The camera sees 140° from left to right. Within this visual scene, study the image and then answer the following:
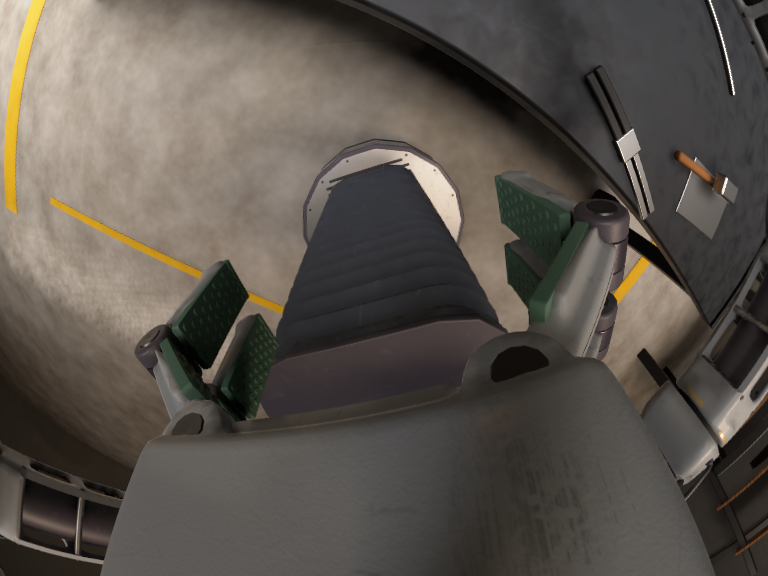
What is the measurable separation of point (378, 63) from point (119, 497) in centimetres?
139.1

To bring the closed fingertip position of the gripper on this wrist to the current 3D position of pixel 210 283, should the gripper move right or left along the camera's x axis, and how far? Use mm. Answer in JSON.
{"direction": "left", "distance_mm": 61}

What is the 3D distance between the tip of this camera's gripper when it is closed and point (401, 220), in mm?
446

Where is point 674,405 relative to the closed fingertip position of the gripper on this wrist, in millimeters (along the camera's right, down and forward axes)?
(289, 122, 68)

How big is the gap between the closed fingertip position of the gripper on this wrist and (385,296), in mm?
250

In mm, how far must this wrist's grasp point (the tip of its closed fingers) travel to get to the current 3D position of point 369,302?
233

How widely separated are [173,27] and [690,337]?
4.439 metres

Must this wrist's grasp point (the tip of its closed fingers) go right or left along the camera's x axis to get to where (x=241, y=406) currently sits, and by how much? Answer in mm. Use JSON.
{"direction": "left", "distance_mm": 49}

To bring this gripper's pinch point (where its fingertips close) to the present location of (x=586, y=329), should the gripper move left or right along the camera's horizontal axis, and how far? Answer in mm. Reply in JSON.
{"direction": "right", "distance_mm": 40}

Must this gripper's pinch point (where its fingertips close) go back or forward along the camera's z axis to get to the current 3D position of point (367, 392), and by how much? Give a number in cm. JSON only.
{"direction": "forward", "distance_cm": 21.4}

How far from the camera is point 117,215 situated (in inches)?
48.40

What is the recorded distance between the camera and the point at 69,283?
1.416m

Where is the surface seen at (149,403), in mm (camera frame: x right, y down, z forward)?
(-2063, 1016, 2089)

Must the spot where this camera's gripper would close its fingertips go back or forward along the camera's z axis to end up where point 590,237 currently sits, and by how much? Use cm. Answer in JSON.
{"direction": "back", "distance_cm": 7.0}

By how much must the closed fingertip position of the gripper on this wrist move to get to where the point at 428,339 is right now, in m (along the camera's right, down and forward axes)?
(0.049, 0.058, 0.174)

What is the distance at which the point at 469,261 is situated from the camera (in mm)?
1492

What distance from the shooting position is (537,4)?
28.9cm

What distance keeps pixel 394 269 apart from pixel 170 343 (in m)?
0.351

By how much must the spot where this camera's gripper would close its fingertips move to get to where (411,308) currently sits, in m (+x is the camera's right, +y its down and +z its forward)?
(0.035, 0.030, 0.211)

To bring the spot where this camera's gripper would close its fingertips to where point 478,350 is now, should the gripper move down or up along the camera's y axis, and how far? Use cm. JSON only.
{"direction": "down", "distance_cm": 1.7}
